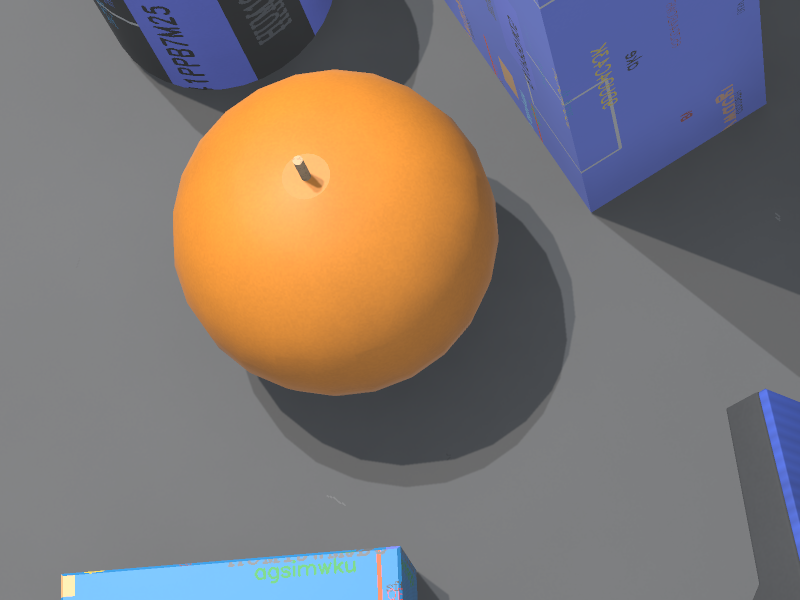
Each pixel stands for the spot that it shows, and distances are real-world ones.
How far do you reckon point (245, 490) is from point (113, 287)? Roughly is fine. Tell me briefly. From point (245, 490) to point (113, 287) it is 7cm.
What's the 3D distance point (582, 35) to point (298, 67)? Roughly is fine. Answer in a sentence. In the real scene, point (582, 35) and point (298, 67) are separated by 14cm, point to point.
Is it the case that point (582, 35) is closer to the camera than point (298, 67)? yes
